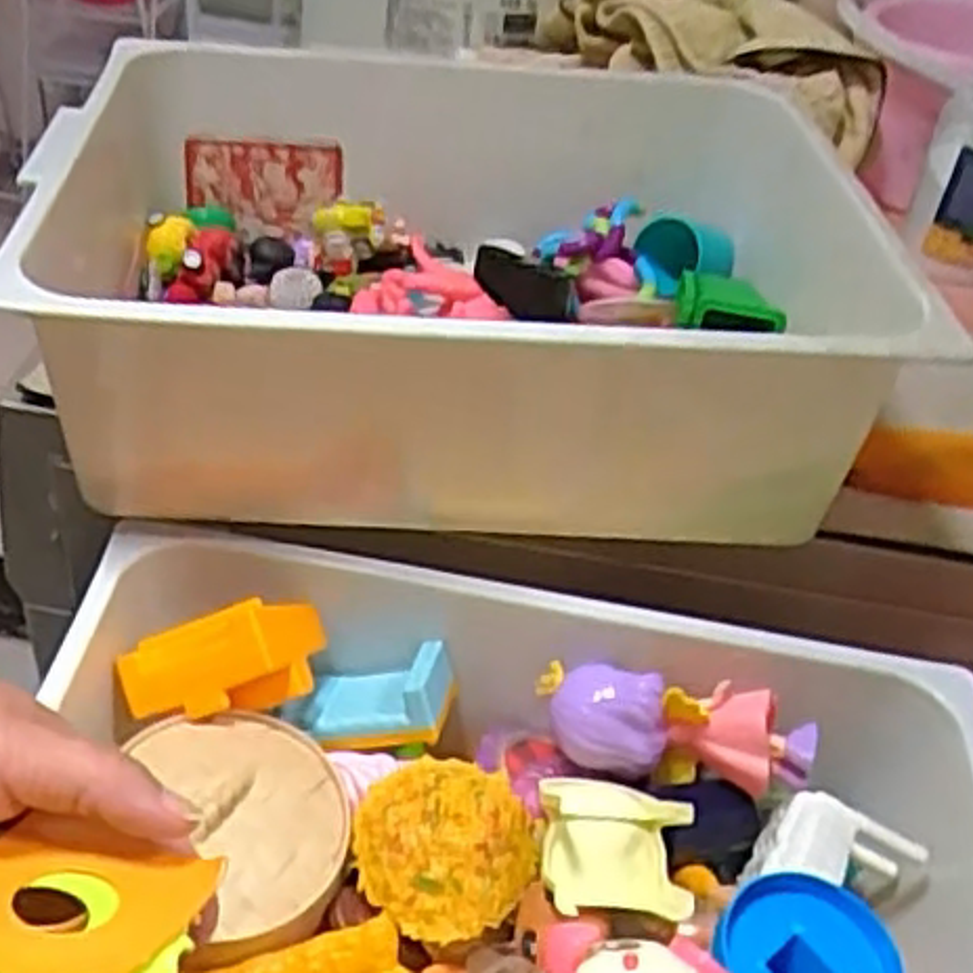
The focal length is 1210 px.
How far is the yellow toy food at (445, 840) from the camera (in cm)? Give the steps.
Endpoints: (445, 758), (445, 947)
Real size ≈ 7.2 cm
Size in the image = 947 - 758 = 189 px
Depth = focal length × real size / size in the image = 1210 × 7.2 / 189 = 46.1 cm
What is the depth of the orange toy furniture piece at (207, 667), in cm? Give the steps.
Endpoints: (124, 703), (323, 626)
Real size ≈ 8.6 cm
Size in the image = √((323 - 124)² + (703 - 626)²) = 213 px
Depth = focal length × real size / size in the image = 1210 × 8.6 / 213 = 48.9 cm
